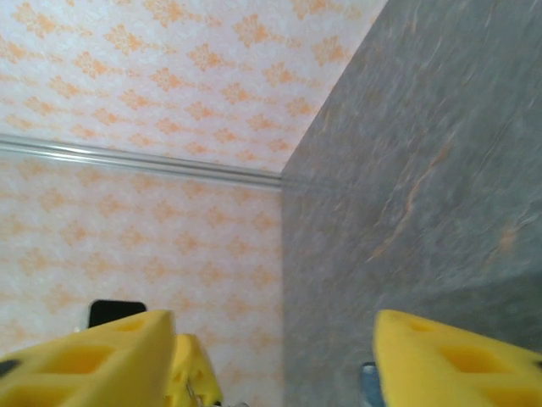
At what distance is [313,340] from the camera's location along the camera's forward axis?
0.54 m

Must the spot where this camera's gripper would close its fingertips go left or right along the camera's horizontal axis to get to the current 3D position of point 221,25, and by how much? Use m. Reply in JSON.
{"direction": "left", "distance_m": 0.078}

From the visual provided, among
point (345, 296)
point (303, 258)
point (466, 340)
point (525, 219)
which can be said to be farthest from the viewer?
point (303, 258)

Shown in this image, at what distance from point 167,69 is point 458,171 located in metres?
0.48

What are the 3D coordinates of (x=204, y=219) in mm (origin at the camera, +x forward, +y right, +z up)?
(824, -174, -46)

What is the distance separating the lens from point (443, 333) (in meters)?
0.07

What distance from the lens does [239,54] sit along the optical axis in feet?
1.74

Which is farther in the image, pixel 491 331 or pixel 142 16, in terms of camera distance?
pixel 142 16

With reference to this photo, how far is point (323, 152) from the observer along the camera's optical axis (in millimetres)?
582

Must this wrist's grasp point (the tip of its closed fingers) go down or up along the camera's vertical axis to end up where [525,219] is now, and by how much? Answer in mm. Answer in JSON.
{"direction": "up", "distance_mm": 23}

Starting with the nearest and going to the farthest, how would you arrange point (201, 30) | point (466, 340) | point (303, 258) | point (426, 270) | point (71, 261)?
point (466, 340), point (426, 270), point (201, 30), point (303, 258), point (71, 261)

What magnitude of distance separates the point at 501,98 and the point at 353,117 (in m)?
0.25

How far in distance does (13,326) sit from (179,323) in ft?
1.03

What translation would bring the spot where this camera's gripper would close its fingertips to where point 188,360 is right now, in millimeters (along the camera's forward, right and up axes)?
(70, -43, -44)

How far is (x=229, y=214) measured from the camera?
0.85m

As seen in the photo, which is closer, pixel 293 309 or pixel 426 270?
pixel 426 270

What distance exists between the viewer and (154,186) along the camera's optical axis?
2.690ft

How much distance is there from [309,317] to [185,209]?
419mm

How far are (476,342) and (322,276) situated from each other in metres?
0.47

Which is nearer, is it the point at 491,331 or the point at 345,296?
the point at 491,331

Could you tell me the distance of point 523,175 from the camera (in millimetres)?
225

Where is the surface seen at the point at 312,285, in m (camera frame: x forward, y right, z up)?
(0.567, 0.064, -0.145)

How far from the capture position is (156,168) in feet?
2.69

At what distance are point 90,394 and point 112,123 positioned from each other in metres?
0.74

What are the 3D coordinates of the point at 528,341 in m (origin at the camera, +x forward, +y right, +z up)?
(0.210, 0.163, -0.090)

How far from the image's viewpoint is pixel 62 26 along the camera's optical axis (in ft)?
1.59

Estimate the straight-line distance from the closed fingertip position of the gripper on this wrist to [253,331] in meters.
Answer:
0.71
